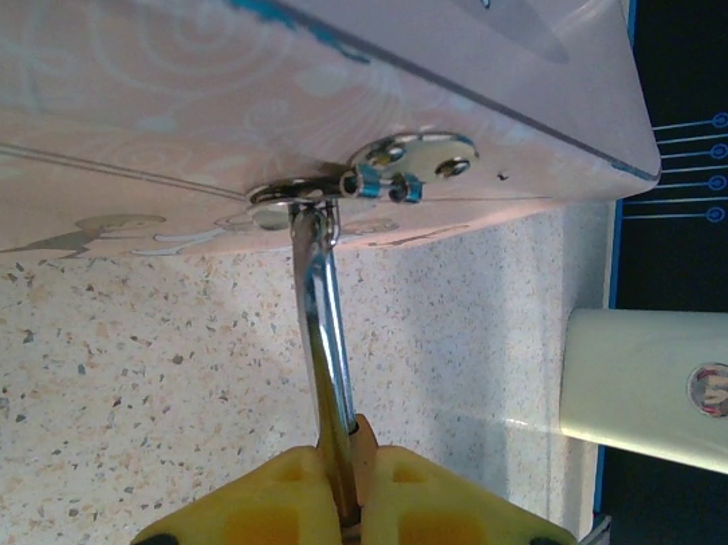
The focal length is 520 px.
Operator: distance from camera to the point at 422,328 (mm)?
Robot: 285 mm
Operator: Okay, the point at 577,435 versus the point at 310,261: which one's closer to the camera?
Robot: The point at 310,261
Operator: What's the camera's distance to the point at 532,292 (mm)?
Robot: 410 mm
